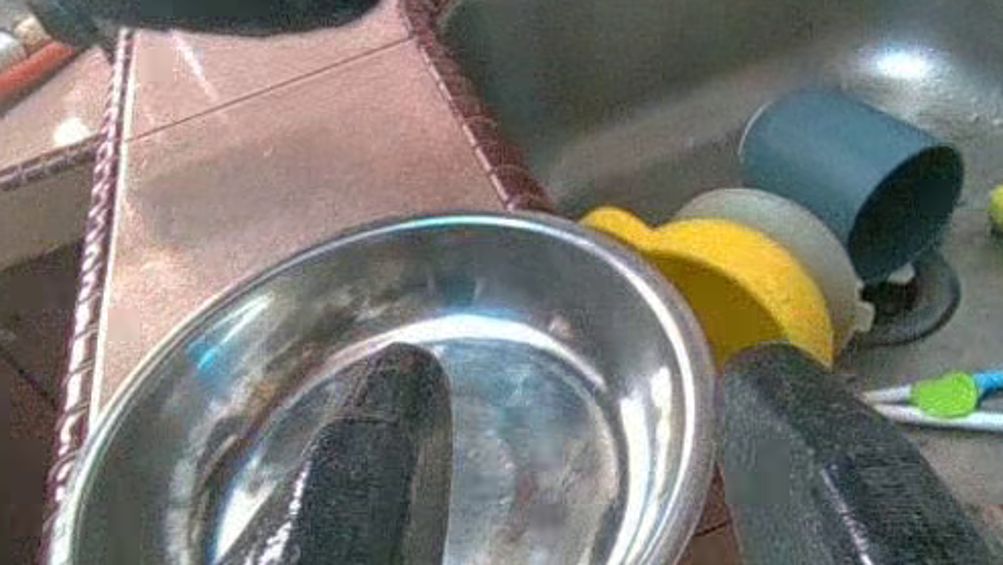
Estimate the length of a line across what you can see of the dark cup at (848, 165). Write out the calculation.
True size: about 10.8 cm
Endpoints: (771, 103), (937, 237)
Size in pixels = sqrt((937 - 771)^2 + (237 - 103)^2) = 213 px
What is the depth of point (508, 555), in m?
0.180
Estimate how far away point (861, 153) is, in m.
0.385
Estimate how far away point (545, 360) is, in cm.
21.7
